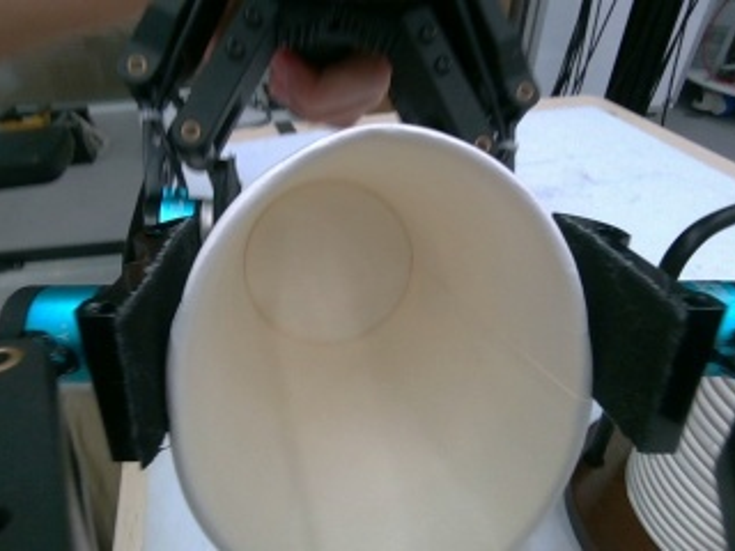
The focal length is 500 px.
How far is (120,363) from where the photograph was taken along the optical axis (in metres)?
0.068

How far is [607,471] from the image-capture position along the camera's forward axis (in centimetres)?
22.3

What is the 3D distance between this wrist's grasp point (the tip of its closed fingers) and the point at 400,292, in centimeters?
4.5

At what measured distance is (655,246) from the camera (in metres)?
0.387

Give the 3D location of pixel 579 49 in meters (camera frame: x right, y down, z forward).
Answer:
(0.526, -0.564, 1.271)

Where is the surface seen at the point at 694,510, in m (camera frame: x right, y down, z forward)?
(0.112, 0.081, 0.179)

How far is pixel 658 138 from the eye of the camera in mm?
562

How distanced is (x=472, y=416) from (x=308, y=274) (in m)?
0.069

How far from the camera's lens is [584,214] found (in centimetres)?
42.2

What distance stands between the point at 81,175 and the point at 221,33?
2.162 metres

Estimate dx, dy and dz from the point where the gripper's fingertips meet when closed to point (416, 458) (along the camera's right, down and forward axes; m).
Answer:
(0.009, 0.033, -0.003)

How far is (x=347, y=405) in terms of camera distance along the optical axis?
129 mm

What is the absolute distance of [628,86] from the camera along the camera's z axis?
1387 mm

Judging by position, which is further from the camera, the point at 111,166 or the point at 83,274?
the point at 111,166

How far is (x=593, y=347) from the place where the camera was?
0.093 m

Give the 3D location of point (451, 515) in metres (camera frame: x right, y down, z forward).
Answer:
(0.016, 0.047, 0.099)

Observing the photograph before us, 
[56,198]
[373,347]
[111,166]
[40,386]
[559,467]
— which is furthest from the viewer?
[111,166]

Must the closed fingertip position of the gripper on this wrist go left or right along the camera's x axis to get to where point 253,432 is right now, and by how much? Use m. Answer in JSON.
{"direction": "left", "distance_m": 0.024}

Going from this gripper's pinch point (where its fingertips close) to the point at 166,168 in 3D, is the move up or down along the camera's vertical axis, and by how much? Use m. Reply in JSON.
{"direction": "up", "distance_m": 0.036}

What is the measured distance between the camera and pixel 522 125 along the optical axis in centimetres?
57.9

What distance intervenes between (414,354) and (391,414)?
0.062 ft

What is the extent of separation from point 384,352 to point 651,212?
370mm

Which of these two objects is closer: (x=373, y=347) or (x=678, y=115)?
(x=373, y=347)

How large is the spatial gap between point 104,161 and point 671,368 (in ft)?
7.737

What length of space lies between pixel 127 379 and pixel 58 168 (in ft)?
1.207

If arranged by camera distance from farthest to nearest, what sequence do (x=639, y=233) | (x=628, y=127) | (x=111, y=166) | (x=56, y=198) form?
(x=111, y=166) > (x=56, y=198) > (x=628, y=127) > (x=639, y=233)

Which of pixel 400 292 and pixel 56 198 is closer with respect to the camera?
pixel 400 292
